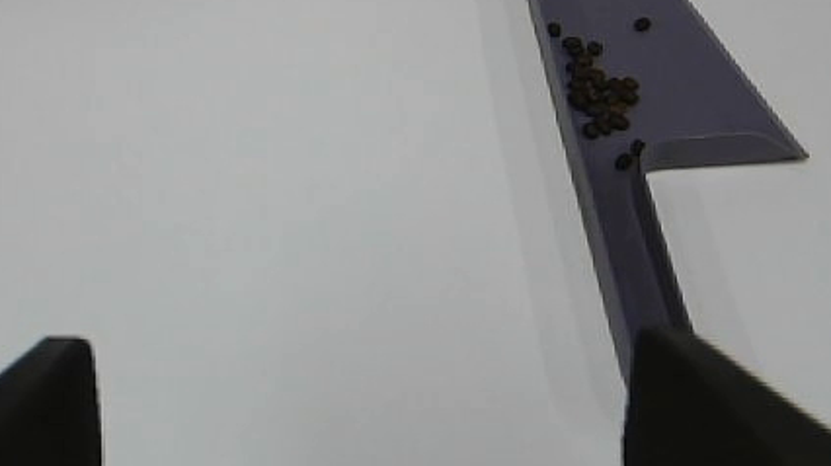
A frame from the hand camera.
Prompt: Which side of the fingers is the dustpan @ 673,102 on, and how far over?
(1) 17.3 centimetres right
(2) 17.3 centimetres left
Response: (1)

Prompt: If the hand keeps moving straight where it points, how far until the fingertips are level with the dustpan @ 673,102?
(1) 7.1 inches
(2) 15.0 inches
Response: (2)

